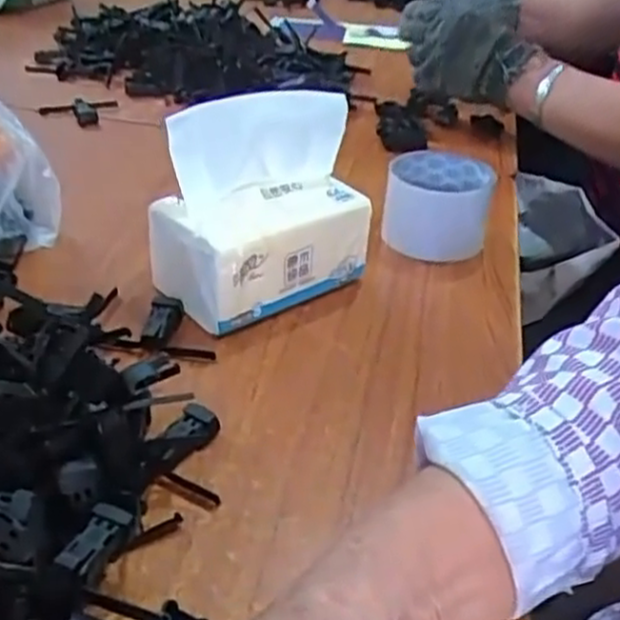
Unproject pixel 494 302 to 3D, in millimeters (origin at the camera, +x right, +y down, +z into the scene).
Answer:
(133, -6, 553)

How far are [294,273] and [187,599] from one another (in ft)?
0.787

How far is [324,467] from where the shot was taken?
0.417 meters

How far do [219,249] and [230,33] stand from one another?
1.841ft

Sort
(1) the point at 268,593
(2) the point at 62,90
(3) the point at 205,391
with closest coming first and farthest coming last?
(1) the point at 268,593, (3) the point at 205,391, (2) the point at 62,90

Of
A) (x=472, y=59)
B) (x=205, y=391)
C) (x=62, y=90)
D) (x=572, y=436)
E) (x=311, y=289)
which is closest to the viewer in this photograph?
(x=572, y=436)

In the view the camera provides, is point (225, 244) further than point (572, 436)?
Yes

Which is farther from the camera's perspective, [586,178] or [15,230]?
[586,178]

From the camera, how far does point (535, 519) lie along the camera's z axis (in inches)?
11.04

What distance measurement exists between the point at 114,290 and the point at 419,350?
0.703 ft

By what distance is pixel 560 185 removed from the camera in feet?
3.174

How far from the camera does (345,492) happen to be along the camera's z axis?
400mm

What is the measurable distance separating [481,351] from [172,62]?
0.573 metres

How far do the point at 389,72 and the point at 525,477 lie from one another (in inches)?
32.42

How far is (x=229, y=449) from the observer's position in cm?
42.2

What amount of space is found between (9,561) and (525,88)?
655 mm

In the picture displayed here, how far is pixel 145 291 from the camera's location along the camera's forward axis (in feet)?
1.785

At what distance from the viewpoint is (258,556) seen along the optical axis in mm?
362

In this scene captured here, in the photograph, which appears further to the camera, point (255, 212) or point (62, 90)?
point (62, 90)

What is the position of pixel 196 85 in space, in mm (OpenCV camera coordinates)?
(-132, -262, 878)

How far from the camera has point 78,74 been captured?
0.933 metres

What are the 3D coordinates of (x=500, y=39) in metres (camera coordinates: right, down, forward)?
(0.193, -0.275, 0.780)

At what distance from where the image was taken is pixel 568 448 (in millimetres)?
296
